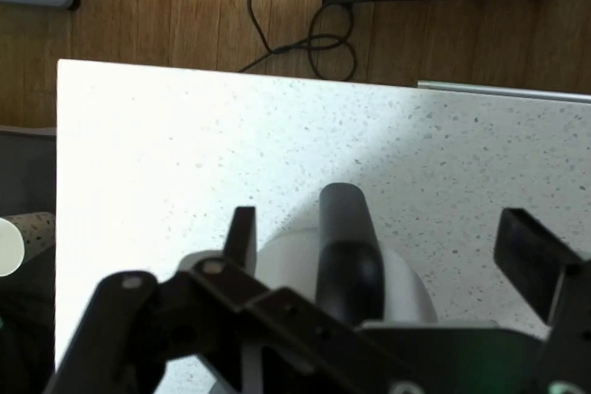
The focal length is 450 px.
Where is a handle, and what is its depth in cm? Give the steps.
Pixel: (351, 275)
Edges: (319, 254), (381, 254)
Span in the image = 381 − 319 = 62 px
True span ≈ 2.6 cm
Depth = focal length × true span / span in the image = 450 × 2.6 / 62 = 18.9 cm
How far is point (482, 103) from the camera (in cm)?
31.6
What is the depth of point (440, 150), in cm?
32.3
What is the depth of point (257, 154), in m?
0.331
